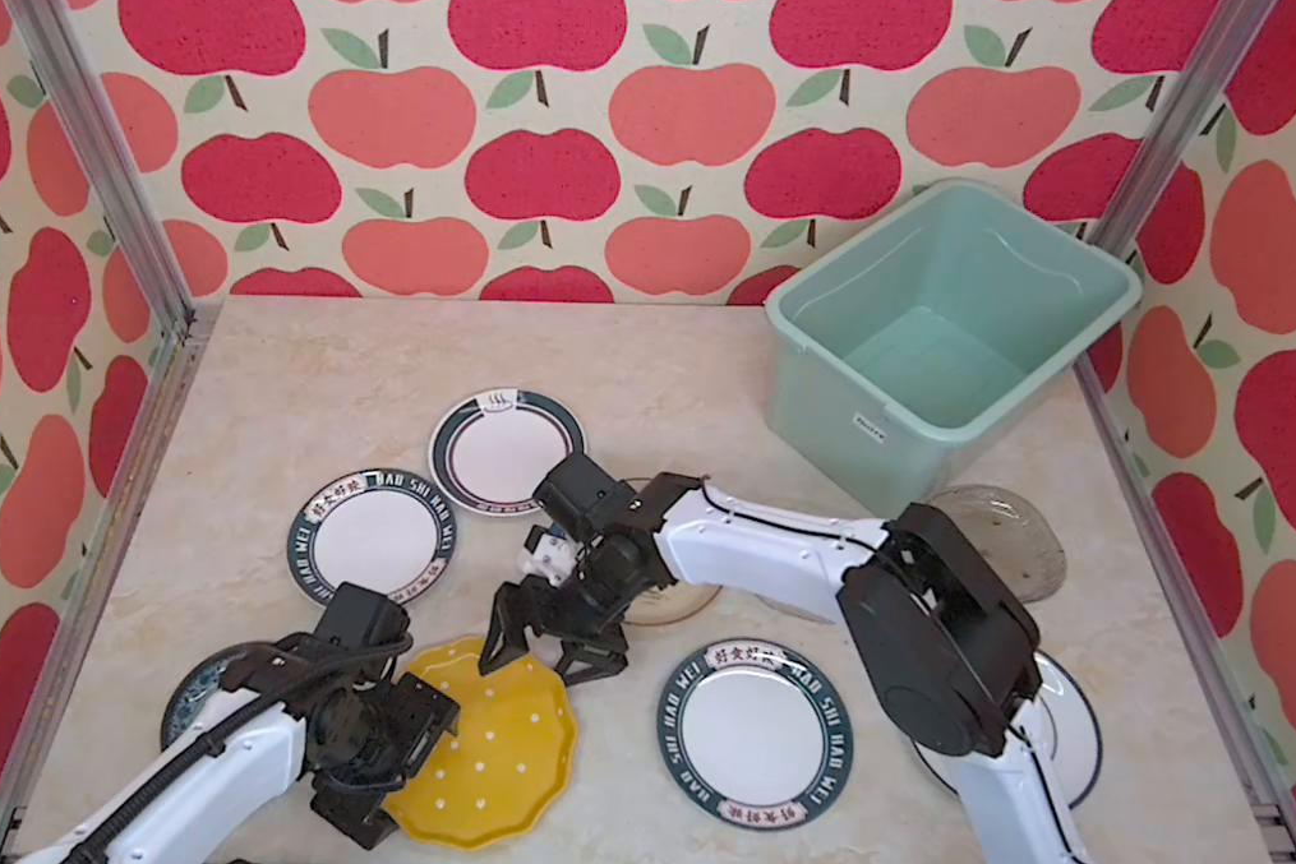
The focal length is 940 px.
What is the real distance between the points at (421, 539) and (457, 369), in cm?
25.3
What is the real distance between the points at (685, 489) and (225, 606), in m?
0.525
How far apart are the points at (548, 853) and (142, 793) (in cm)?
42.9
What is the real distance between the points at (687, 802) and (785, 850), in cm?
9.4
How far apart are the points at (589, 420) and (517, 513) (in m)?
0.162
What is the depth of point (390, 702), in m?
0.788
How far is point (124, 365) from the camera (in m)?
1.157
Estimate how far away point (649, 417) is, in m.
1.131
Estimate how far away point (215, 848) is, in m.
0.526
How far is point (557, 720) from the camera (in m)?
0.879
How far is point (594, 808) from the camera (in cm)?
83.8
